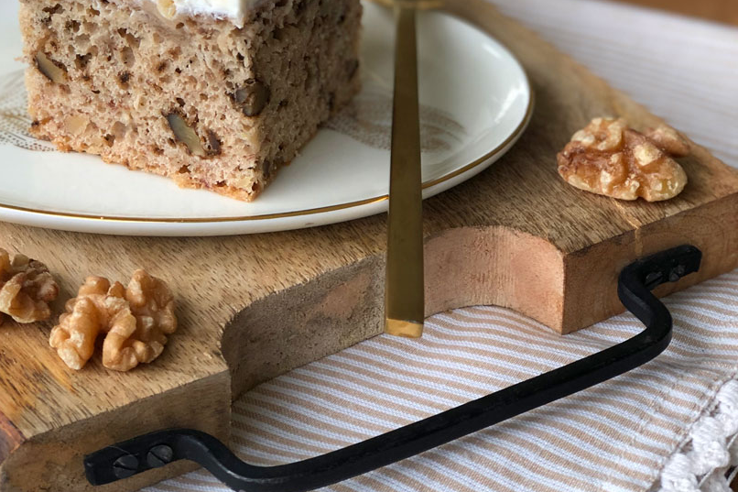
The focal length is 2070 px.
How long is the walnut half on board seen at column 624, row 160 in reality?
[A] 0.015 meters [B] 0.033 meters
B
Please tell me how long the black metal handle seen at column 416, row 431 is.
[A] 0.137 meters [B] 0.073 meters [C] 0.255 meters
A
